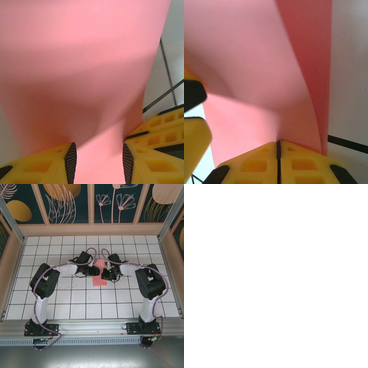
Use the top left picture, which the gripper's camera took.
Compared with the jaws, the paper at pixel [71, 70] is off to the left.
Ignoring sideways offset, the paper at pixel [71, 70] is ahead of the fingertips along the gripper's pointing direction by 34 mm.
